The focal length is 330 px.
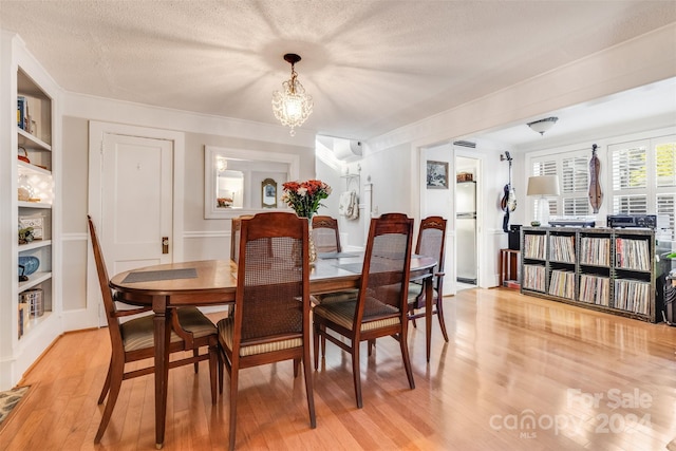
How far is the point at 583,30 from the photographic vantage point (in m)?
2.16

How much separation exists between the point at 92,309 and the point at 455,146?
4.97 meters

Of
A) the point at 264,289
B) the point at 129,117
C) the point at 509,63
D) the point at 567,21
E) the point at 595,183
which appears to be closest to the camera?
the point at 264,289

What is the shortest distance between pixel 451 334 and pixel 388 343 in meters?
0.68

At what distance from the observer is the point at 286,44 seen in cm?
233

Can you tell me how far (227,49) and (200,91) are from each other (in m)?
0.97

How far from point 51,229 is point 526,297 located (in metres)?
5.72

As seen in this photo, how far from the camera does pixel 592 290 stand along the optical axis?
4.08m

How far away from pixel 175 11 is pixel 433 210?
365 centimetres

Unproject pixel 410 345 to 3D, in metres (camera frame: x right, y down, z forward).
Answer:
(0.64, 1.07, 2.94)

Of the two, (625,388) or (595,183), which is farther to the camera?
(595,183)

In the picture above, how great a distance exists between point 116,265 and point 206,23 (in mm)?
2707

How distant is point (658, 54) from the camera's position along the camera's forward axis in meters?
2.15

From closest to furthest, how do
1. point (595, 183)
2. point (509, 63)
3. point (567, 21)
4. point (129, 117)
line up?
point (567, 21) < point (509, 63) < point (129, 117) < point (595, 183)

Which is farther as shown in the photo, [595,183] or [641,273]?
[595,183]

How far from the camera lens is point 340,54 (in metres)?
2.47

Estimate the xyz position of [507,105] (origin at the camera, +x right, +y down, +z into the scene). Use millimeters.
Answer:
(1609, -1143, 3137)

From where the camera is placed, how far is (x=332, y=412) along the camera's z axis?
6.38 ft

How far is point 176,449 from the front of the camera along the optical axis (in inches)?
64.2

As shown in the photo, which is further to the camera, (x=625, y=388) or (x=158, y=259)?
(x=158, y=259)

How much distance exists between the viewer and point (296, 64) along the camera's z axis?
2.64 metres

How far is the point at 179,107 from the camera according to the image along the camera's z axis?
145 inches

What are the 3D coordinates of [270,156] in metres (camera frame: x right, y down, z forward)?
(-0.88, -0.90, 4.34)
